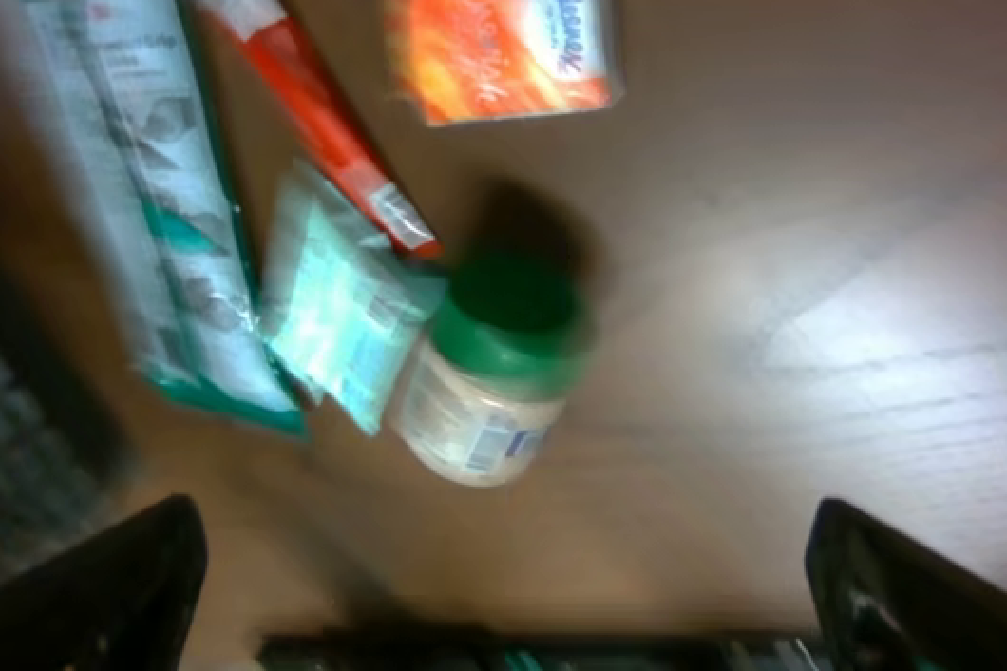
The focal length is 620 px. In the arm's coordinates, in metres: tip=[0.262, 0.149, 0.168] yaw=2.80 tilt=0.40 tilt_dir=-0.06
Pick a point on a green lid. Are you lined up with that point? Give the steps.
Green lid: pixel (508, 335)
Going straight down, the gripper lands at: (675, 198)
Gap right in the image ≈ -0.044 m
Gap up in the image ≈ -0.039 m
Image right, in the arm's axes = (cos(yaw), sin(yaw)) = (cos(2.80), sin(2.80)) = (-0.942, 0.335)
Image up, in the arm's axes = (-sin(yaw), cos(yaw)) = (-0.335, -0.942)
Move = gap right × image right + gap up × image up = -0.044 × (-0.942, 0.335) + (-0.039) × (-0.335, -0.942) = (0.055, 0.022) m
Target = tip + move = (0.262, 0.149) + (0.055, 0.022) = (0.317, 0.171) m
Length of the move = √(0.055² + 0.022²) = 0.059 m
Lined up (within 0.02 m)? 0.059 ≥ 0.02, so no
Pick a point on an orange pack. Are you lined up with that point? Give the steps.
Orange pack: pixel (498, 46)
Going straight down, the gripper lands at: (675, 198)
Gap right in the image ≈ -0.061 m
Gap up in the image ≈ 0.054 m
Image right, in the arm's axes = (cos(yaw), sin(yaw)) = (cos(2.80), sin(2.80)) = (-0.942, 0.335)
Image up, in the arm's axes = (-sin(yaw), cos(yaw)) = (-0.335, -0.942)
Move = gap right × image right + gap up × image up = -0.061 × (-0.942, 0.335) + 0.054 × (-0.335, -0.942) = (0.039, -0.071) m
Target = tip + move = (0.262, 0.149) + (0.039, -0.071) = (0.301, 0.078) m
Length of the move = √(0.039² + (-0.071)²) = 0.081 m
Lined up (within 0.02 m)? 0.081 ≥ 0.02, so no
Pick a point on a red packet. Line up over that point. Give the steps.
Red packet: pixel (329, 126)
Going straight down, the gripper lands at: (675, 198)
Gap right in the image ≈ -0.153 m
Gap up in the image ≈ 0.015 m
Image right, in the arm's axes = (cos(yaw), sin(yaw)) = (cos(2.80), sin(2.80)) = (-0.942, 0.335)
Image up, in the arm's axes = (-sin(yaw), cos(yaw)) = (-0.335, -0.942)
Move = gap right × image right + gap up × image up = -0.153 × (-0.942, 0.335) + 0.015 × (-0.335, -0.942) = (0.139, -0.065) m
Target = tip + move = (0.262, 0.149) + (0.139, -0.065) = (0.401, 0.084) m
Length of the move = √(0.139² + (-0.065)²) = 0.153 m
Already lined up (within 0.02 m)? 0.153 ≥ 0.02, so no
